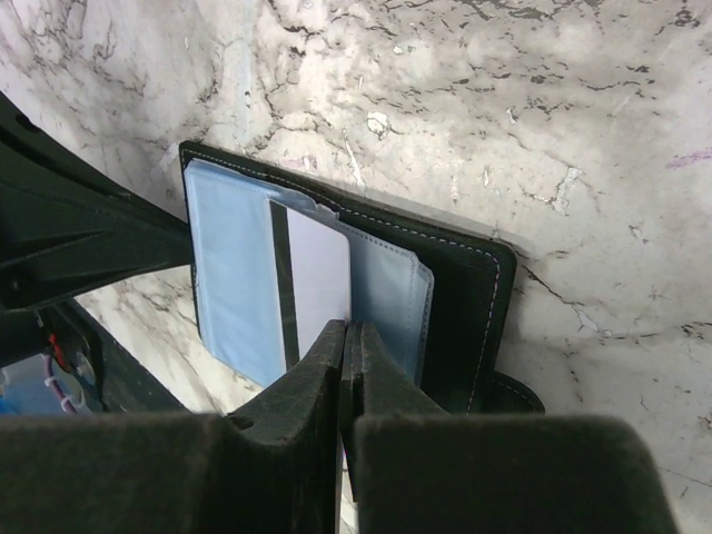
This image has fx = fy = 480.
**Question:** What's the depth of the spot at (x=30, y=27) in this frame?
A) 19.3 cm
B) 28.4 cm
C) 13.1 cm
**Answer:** B)

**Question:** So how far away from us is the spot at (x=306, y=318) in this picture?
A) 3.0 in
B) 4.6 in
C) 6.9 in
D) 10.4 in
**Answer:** C)

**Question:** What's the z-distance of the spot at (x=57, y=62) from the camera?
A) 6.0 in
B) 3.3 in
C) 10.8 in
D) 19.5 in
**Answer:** C)

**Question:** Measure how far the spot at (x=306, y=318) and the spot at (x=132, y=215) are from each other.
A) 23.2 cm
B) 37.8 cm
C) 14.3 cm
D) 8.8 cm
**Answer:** D)

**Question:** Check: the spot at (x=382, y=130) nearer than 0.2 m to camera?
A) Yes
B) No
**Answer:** A)

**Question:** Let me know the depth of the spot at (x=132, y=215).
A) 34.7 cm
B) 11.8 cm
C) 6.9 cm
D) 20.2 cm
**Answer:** D)

